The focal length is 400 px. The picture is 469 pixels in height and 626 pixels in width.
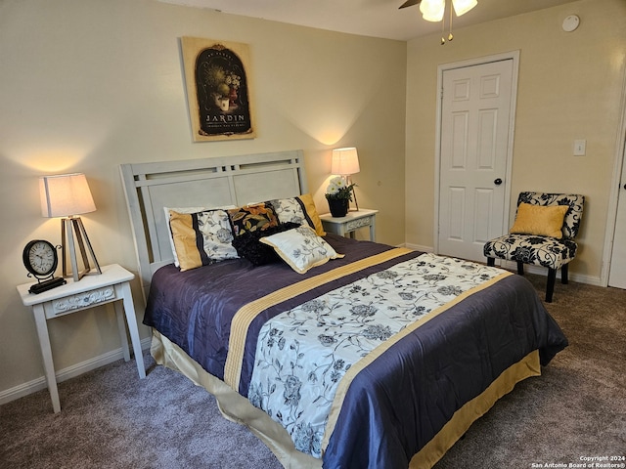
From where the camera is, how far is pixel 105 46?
2.55 meters

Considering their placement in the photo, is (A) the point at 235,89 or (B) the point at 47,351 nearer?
(B) the point at 47,351

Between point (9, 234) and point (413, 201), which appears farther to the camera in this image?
point (413, 201)

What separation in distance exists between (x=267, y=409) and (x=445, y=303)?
0.96 m

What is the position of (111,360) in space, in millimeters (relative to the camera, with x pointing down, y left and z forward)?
(876, 1408, 2787)

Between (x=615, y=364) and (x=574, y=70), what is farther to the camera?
(x=574, y=70)

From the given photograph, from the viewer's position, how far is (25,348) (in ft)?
8.09

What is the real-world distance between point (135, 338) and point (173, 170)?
1.19 m

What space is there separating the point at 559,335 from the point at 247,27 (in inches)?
121

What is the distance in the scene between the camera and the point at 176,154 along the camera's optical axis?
9.69 ft

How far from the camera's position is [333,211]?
3.75 meters

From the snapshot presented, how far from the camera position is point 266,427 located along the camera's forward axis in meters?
1.92

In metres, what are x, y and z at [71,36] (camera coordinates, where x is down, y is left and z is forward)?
(-1.20, 1.46, 2.43)

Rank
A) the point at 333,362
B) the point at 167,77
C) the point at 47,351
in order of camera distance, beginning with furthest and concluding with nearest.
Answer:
the point at 167,77 > the point at 47,351 > the point at 333,362

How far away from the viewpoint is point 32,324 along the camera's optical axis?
2479 millimetres

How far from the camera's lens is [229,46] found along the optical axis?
3078 millimetres

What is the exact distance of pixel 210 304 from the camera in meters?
2.19

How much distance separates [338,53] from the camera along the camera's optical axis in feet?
12.7

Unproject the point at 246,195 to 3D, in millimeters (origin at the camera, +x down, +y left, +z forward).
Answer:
(-317, 542, 3279)

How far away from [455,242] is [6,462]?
13.8ft

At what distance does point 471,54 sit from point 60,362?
4.40m

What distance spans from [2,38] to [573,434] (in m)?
3.61

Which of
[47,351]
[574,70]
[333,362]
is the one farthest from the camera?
[574,70]
